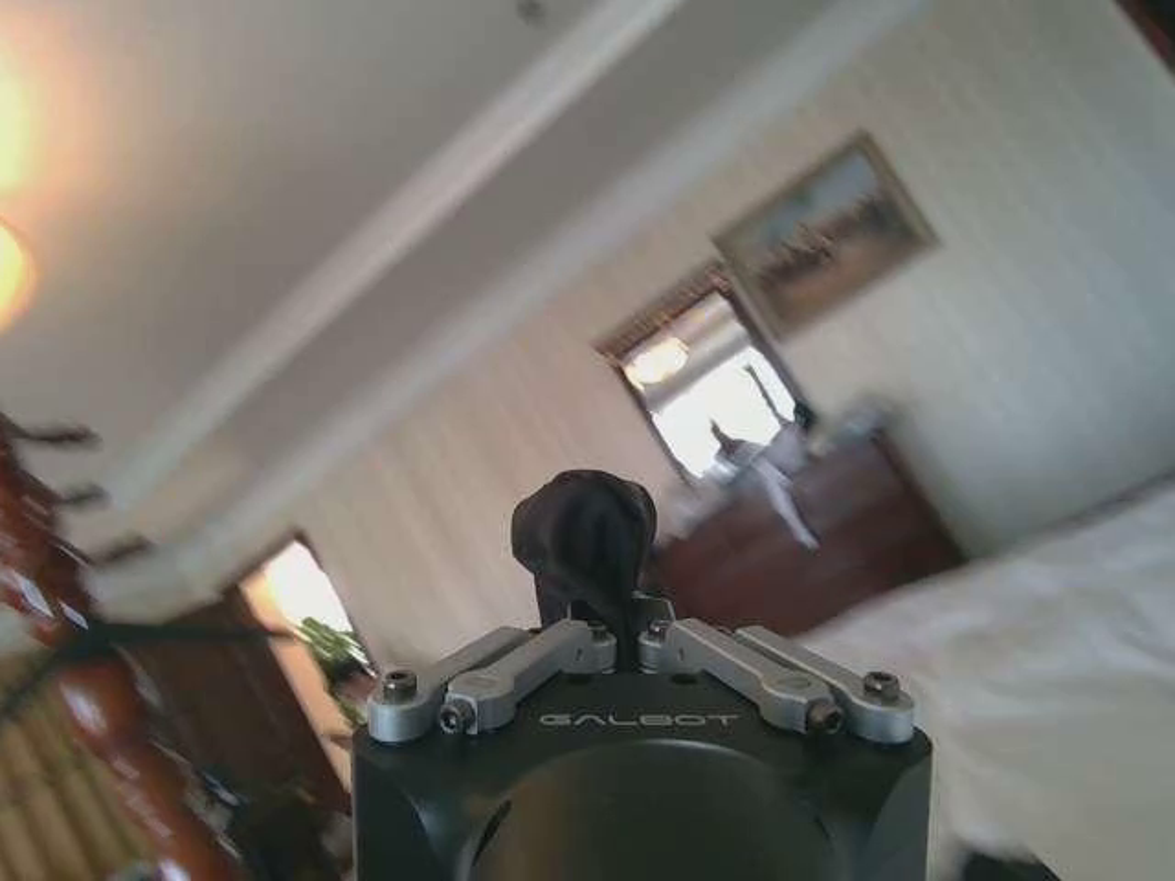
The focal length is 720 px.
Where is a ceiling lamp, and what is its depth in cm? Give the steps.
Position in the image: (667, 356)
Edge pixels: (631, 380), (685, 345)
Size in the image = √((685 − 631)² + (380 − 345)²) = 64 px
Actual size ≈ 31.7 cm
Depth = focal length × actual size / size in the image = 720 × 31.7 / 64 = 356.6 cm
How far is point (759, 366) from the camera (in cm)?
339.3
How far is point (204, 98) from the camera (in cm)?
203.4
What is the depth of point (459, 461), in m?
4.085
